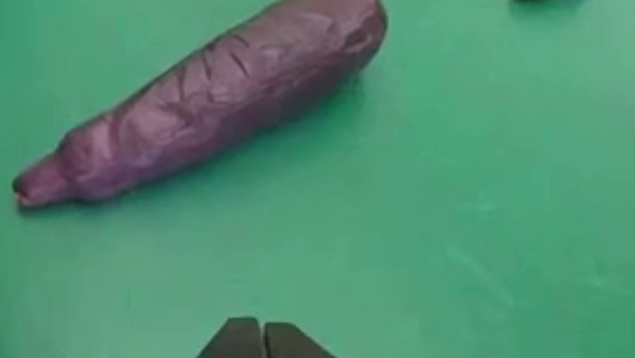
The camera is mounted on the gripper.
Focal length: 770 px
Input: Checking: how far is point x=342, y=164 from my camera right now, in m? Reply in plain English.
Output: Seen from the camera, point x=342, y=164 lies at a depth of 0.309m.
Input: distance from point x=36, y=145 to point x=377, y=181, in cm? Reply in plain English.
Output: The segment joining point x=36, y=145 and point x=377, y=181 has a length of 13.5cm.
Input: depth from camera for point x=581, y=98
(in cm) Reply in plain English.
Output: The camera sees point x=581, y=98 at a depth of 35.2cm.
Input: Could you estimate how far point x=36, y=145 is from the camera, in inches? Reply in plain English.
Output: In camera coordinates, point x=36, y=145 has a depth of 11.5in.
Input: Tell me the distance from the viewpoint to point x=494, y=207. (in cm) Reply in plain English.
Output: Relative to the camera, point x=494, y=207 sits at a depth of 30.8cm.
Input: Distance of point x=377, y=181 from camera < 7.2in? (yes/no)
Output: No
